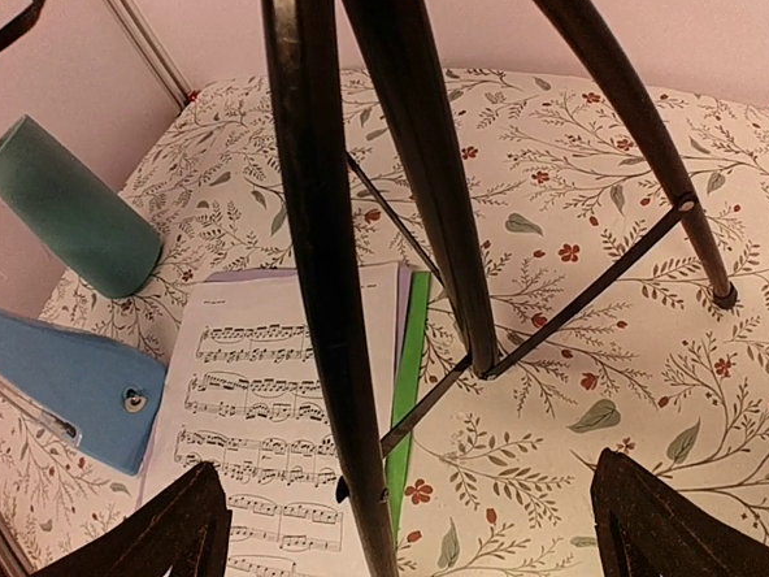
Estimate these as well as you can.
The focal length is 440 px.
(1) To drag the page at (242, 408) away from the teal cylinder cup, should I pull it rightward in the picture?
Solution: yes
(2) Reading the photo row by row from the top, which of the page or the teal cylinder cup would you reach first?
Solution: the teal cylinder cup
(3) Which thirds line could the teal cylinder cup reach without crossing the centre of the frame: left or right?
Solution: left
